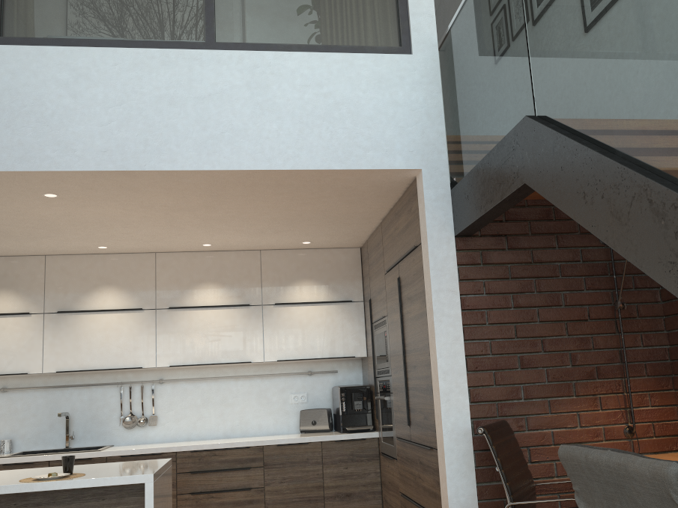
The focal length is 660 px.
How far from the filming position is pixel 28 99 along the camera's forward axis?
3.54m

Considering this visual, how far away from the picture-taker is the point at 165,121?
11.8 ft

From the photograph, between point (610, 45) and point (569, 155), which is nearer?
point (610, 45)

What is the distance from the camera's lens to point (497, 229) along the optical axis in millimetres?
3743

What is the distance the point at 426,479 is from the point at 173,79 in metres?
2.67

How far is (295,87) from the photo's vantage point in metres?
3.75

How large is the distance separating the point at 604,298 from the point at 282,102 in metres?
2.13

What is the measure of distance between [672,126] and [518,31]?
1.20 meters

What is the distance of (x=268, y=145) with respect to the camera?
12.0 ft

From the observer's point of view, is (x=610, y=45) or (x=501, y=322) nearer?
(x=610, y=45)

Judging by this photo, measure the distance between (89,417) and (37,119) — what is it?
114 inches

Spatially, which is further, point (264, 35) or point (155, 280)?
point (155, 280)

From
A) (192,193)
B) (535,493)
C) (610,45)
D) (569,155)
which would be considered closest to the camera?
(610,45)

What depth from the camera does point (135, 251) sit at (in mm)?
5443

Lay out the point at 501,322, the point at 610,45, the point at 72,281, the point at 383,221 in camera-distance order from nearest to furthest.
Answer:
the point at 610,45, the point at 501,322, the point at 383,221, the point at 72,281

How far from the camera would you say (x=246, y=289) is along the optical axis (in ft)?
18.3

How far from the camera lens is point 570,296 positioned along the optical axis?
3719 millimetres

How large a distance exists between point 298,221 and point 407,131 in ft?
4.25

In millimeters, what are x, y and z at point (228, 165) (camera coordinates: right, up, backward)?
(-598, 477, -3608)

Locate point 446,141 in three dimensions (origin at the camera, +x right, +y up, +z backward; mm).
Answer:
(614, 643, -3807)

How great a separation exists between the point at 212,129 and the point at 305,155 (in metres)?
0.52

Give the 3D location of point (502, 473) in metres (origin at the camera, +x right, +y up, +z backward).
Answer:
(0.75, -1.01, -3.01)

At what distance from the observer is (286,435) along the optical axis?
5.40m
